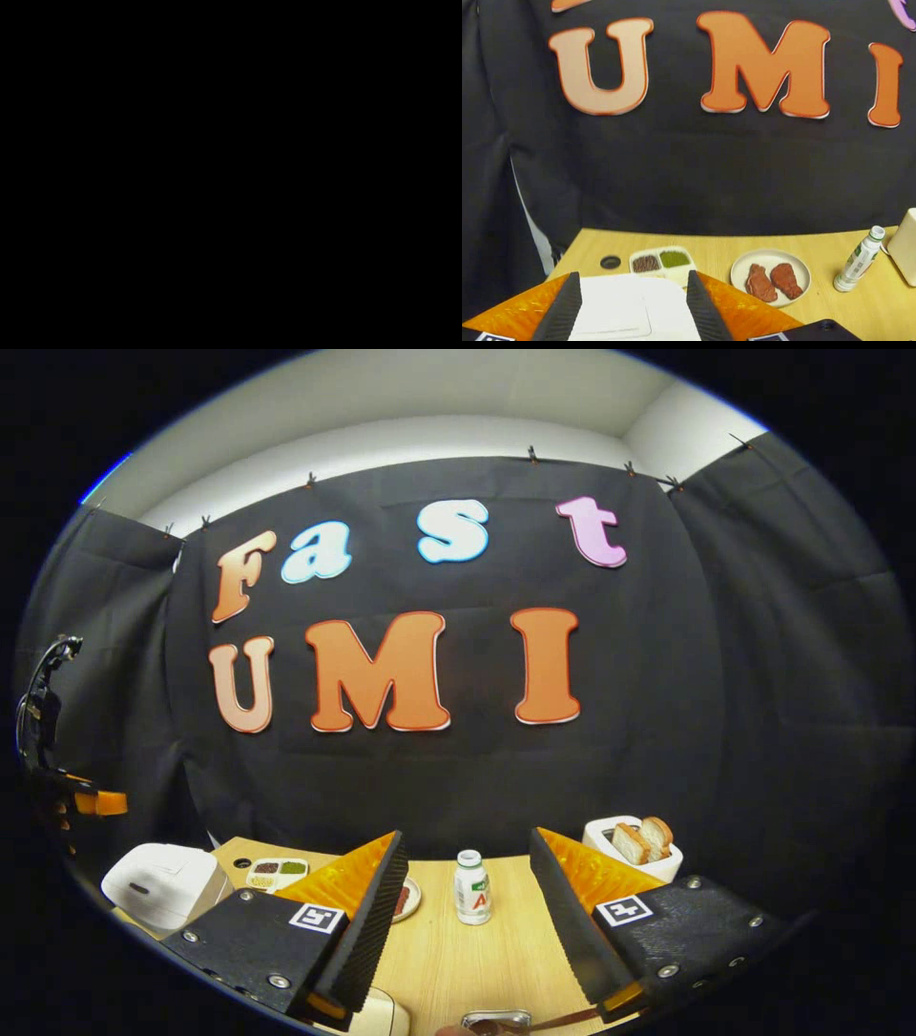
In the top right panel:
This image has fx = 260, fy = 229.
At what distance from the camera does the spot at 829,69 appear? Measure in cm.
55.3 cm
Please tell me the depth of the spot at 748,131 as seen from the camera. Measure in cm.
65.3 cm
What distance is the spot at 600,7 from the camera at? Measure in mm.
535 mm
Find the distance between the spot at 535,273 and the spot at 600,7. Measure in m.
1.305 m
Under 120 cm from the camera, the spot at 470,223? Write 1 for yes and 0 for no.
1
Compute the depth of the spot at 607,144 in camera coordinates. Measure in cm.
72.1 cm
